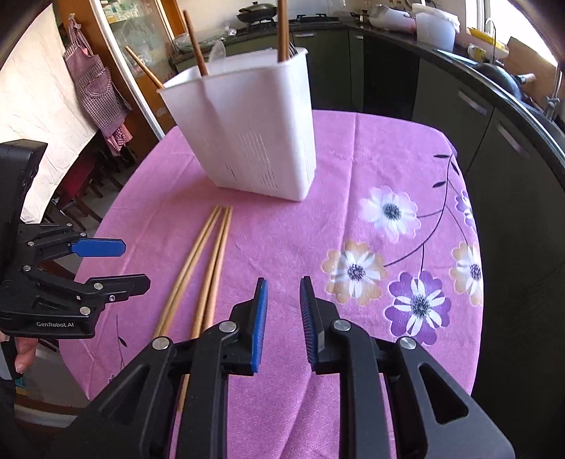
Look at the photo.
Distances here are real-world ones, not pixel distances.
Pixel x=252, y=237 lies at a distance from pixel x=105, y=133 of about one hundred twenty-nine centimetres.
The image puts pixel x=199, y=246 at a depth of twenty-four centimetres.
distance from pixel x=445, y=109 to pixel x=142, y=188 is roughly eighty-nine centimetres
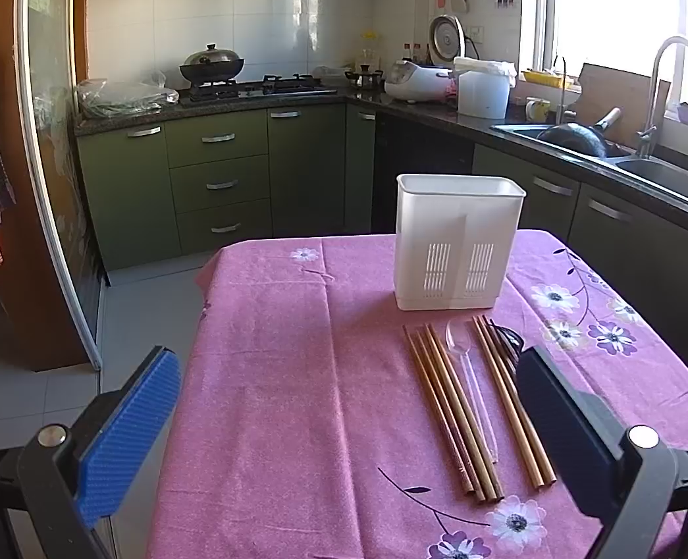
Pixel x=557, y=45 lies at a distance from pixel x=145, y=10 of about two hundred seven centimetres.
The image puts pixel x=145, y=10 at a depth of one hundred sixty centimetres.
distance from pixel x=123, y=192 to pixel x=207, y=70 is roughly sixty-eight centimetres
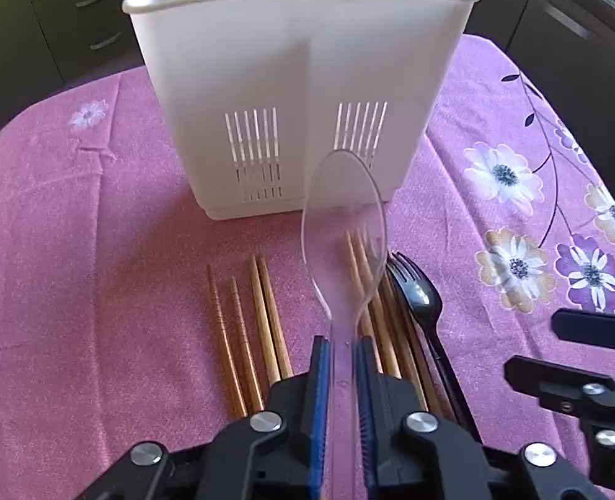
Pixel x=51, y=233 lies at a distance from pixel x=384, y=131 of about twenty-five centimetres.
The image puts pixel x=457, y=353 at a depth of twenty-one centimetres.
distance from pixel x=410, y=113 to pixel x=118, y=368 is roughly twenty-two centimetres
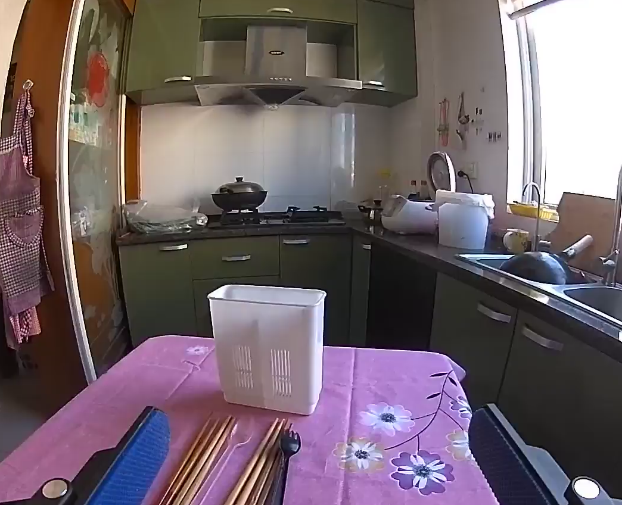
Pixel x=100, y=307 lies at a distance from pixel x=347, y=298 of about one hundred thirty-three centimetres.
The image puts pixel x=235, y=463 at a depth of thirty-five centimetres.
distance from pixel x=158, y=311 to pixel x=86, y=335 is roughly sixty-one centimetres
